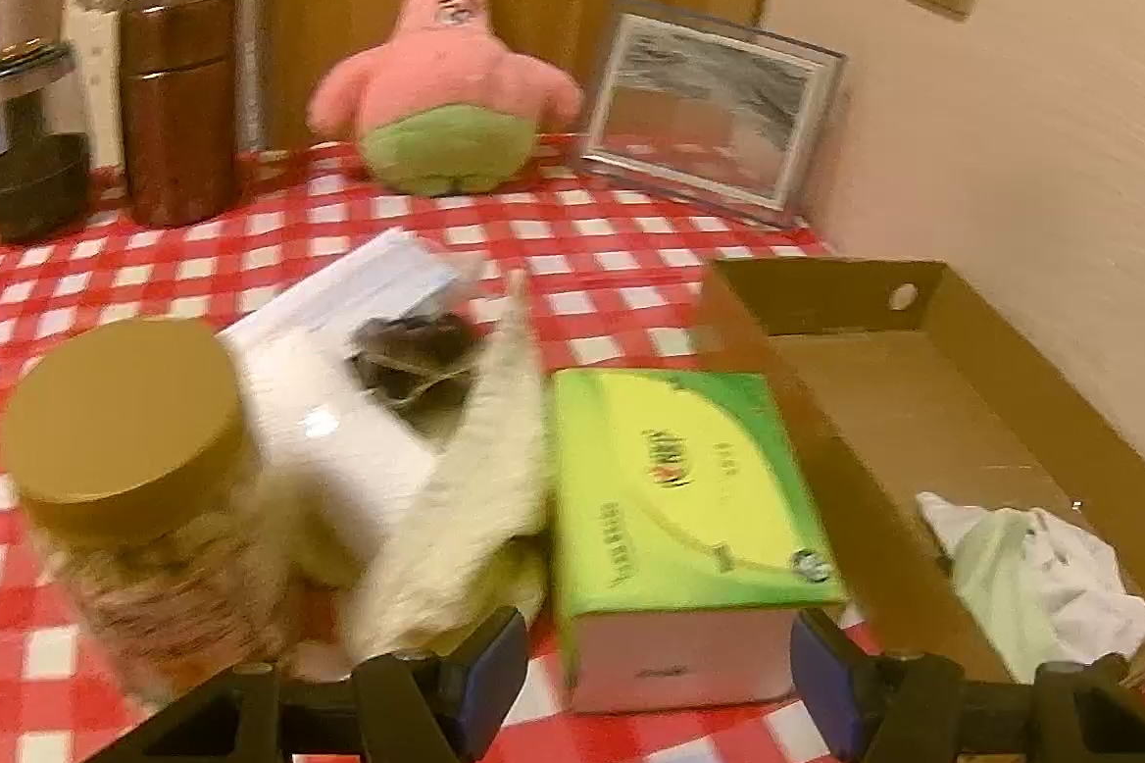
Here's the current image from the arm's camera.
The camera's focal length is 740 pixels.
[request] If you read the photo like a line of English text, does the jar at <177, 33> come after or before the middle?
[reply] before
[request] Would the cardboard box at <902, 383> appear on the left or right if this photo were shown unmirrored?
[reply] right
